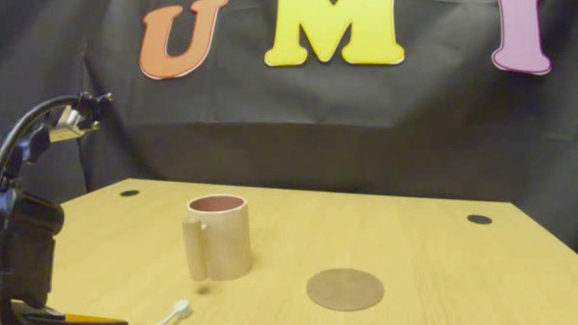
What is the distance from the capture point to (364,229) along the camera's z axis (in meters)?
0.527

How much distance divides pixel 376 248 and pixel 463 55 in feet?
1.762

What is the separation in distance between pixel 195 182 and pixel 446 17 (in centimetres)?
86.1

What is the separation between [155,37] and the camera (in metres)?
0.969

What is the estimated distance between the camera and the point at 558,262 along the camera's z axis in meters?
0.323

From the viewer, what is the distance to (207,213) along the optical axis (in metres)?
0.359

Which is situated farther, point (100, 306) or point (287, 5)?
point (287, 5)

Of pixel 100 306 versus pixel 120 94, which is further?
pixel 120 94

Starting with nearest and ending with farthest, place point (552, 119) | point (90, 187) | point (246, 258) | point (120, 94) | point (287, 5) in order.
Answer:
point (246, 258) < point (552, 119) < point (287, 5) < point (120, 94) < point (90, 187)

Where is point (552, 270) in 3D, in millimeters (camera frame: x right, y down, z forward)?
(375, 168, 307)

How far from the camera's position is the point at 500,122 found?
60.0cm

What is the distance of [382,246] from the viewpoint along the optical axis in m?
0.449

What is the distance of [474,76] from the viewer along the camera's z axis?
23.78 inches

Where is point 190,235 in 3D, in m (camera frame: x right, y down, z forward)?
(-0.110, 0.087, 0.326)

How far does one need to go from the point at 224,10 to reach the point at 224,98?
338 millimetres

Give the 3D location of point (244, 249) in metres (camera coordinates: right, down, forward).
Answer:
(-0.059, 0.125, 0.389)

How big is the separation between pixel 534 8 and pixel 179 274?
95.8 centimetres

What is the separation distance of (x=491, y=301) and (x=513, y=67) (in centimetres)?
58.9

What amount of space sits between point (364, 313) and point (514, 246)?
1.029ft

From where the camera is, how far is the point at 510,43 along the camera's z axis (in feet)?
1.786

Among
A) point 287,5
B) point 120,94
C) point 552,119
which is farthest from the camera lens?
point 120,94

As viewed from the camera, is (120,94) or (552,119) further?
(120,94)

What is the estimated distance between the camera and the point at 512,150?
0.602m
